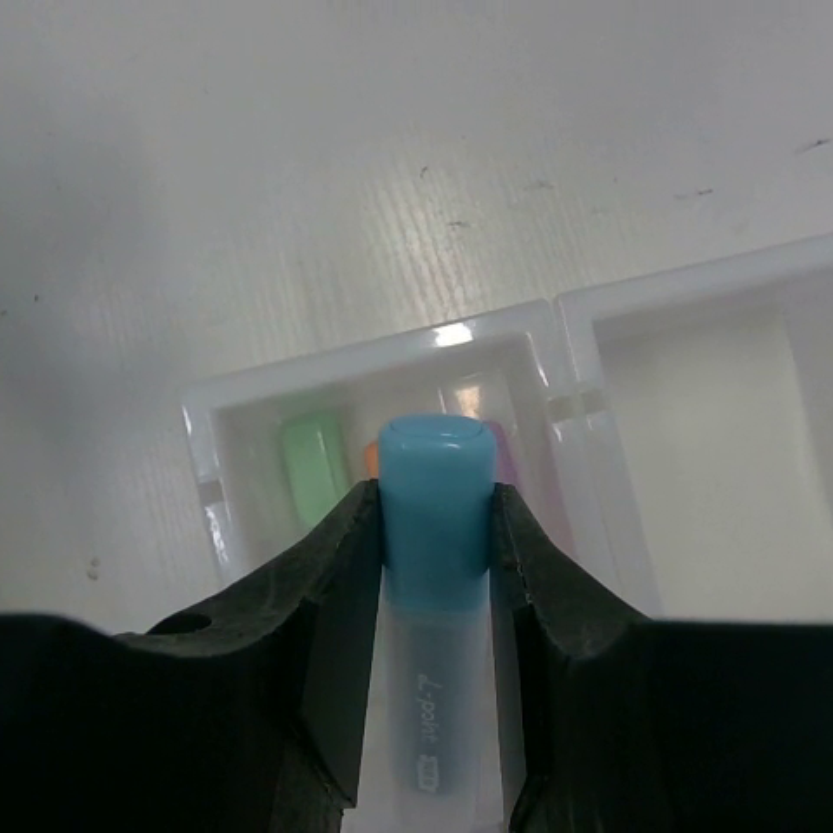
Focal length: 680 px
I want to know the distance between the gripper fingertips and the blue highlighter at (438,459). About 0.9 inches.
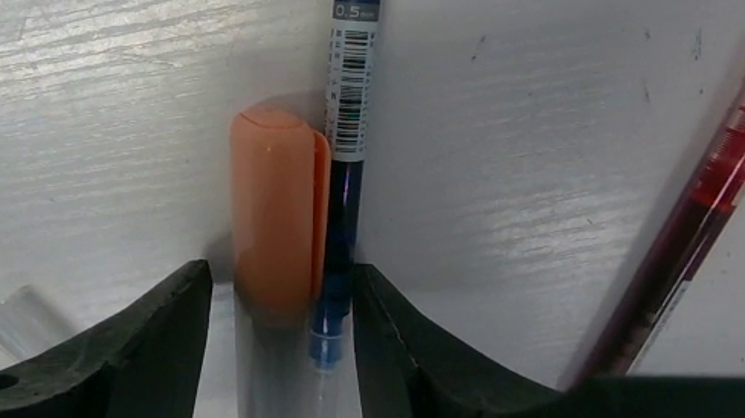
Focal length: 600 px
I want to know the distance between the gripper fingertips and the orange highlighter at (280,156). About 1.6 inches.
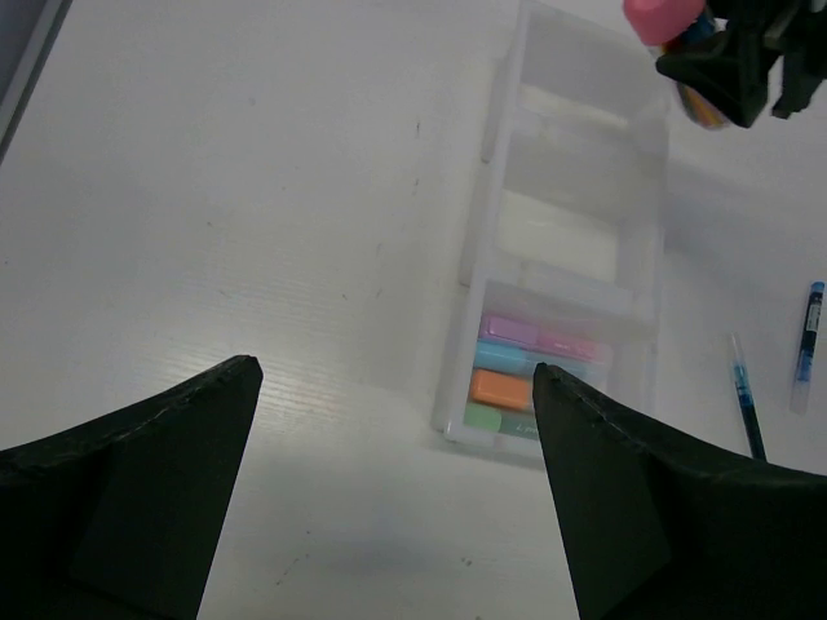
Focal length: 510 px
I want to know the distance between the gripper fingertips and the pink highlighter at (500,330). About 10.2 inches.
